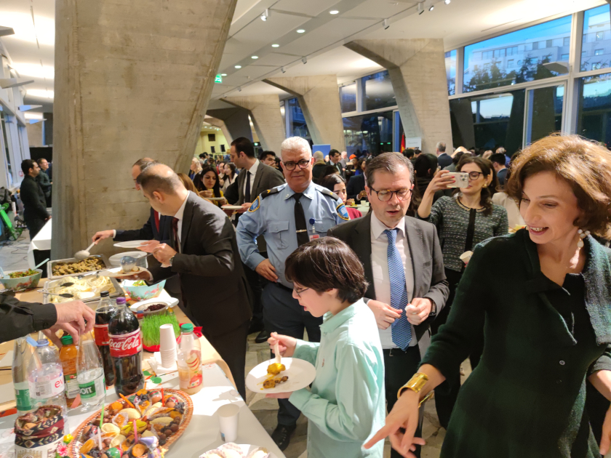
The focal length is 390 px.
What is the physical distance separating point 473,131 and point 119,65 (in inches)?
442

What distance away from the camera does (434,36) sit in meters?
10.7

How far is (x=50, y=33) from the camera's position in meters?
8.64

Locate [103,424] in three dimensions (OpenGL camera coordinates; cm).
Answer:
(-60, -58, -117)

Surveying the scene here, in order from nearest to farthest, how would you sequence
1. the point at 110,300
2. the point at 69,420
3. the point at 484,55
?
the point at 69,420 < the point at 110,300 < the point at 484,55

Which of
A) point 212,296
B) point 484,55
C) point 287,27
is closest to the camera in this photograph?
point 212,296

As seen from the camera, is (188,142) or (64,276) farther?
(188,142)

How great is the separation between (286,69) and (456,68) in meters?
5.32

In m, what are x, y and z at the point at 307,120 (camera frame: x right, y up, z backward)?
(0.08, 4.61, -16.67)

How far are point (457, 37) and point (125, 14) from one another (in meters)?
10.0

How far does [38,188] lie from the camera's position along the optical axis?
7.37 m

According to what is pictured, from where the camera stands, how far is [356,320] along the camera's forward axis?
1299mm

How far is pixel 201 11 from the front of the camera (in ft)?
12.2

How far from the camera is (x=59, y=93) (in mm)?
3564

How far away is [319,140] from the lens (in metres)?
16.4

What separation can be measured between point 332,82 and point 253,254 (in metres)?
14.9

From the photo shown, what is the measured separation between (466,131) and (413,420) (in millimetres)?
12961

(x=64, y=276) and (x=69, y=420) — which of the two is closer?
(x=69, y=420)

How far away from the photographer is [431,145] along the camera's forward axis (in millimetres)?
11680

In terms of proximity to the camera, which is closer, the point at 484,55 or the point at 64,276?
the point at 64,276

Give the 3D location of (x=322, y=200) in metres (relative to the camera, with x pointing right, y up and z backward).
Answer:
(0.11, 0.19, -2.54)

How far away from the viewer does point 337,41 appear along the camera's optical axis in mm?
9609

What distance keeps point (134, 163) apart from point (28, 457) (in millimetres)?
3054
